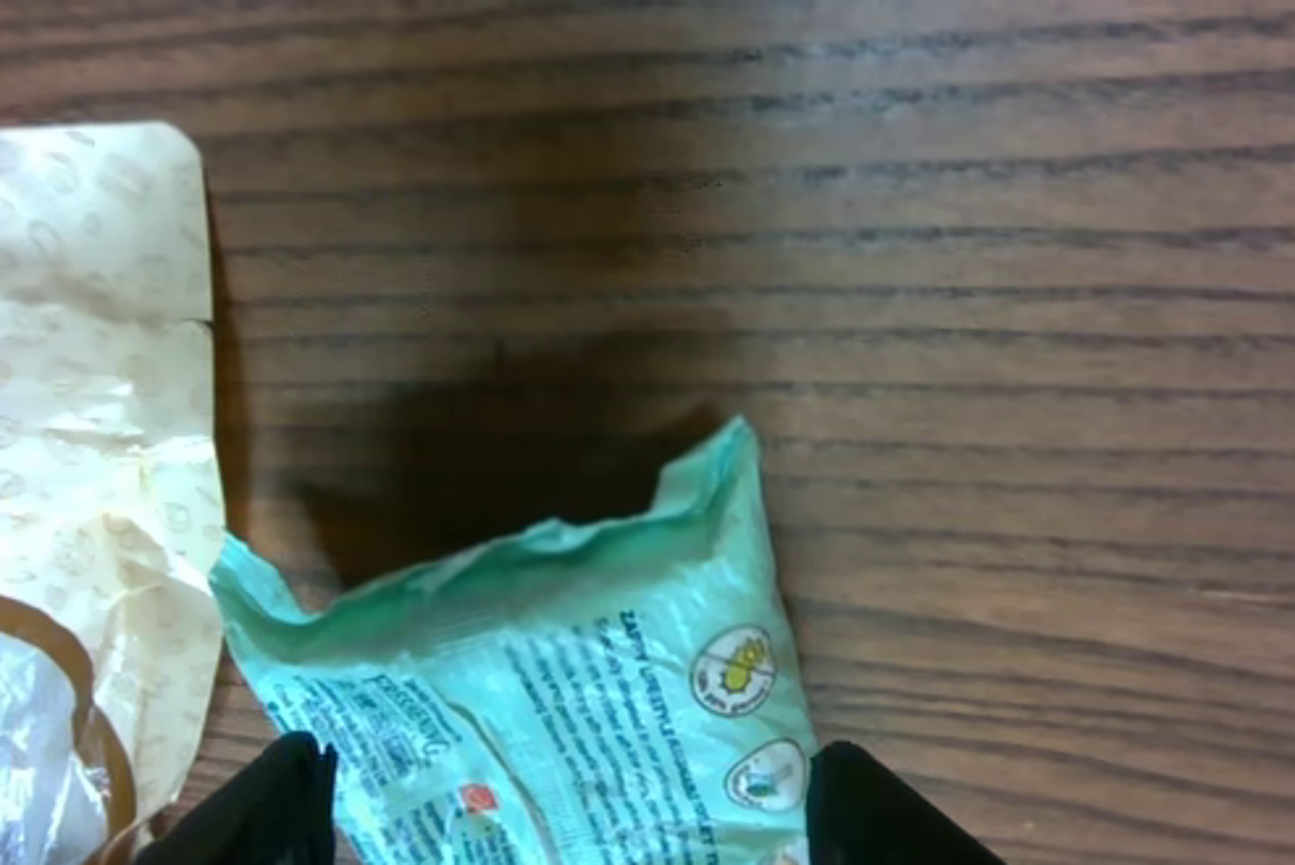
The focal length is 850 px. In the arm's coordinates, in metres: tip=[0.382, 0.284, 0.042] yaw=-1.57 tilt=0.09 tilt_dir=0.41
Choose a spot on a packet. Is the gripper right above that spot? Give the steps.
Packet: pixel (542, 684)
Spot straight below the gripper: (595, 693)
Error right in the picture ≈ -0.007 m
Error up in the picture ≈ 0.001 m
Picture right, in the arm's axes = (cos(yaw), sin(yaw)) = (cos(-1.57), sin(-1.57)) = (0.001, -1.000)
Picture up, in the arm's axes = (-sin(yaw), cos(yaw)) = (1.000, 0.001)
Move = error right · picture right + error up · picture up = -0.007 · (0.001, -1.000) + 0.001 · (1.000, 0.001) = (0.001, 0.007) m
Target = tip + move = (0.382, 0.284) + (0.001, 0.007) = (0.383, 0.291) m
Length of the move = √(0.001² + 0.007²) = 0.007 m
Lined up (within 0.02 m)? 0.007 < 0.02, so yes
